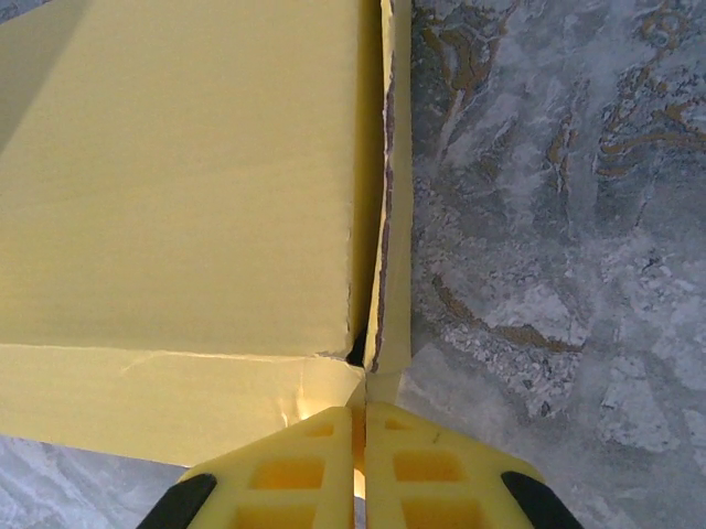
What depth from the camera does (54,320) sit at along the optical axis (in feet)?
0.428

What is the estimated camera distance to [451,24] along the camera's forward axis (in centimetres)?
13.5

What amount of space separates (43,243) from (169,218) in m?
0.054

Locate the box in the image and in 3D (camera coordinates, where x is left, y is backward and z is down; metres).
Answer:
(188,187), at (0.047, -0.121, -0.022)

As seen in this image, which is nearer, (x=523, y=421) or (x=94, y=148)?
(x=523, y=421)

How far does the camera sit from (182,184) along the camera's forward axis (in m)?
0.122

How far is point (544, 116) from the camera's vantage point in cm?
11.7

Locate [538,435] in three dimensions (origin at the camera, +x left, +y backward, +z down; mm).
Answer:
(-44, -102, 41)

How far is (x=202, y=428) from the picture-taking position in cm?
11.2

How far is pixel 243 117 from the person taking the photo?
118mm

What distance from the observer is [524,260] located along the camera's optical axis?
0.366ft

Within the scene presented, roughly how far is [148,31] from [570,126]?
0.137 metres

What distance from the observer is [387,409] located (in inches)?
3.43

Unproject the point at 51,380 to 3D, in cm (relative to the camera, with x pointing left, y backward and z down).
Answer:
(9.3, -13.1, 3.6)

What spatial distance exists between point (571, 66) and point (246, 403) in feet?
0.407

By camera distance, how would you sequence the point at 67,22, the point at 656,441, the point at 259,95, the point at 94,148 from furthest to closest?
the point at 67,22 > the point at 94,148 > the point at 259,95 > the point at 656,441

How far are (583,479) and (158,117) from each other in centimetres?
15.1
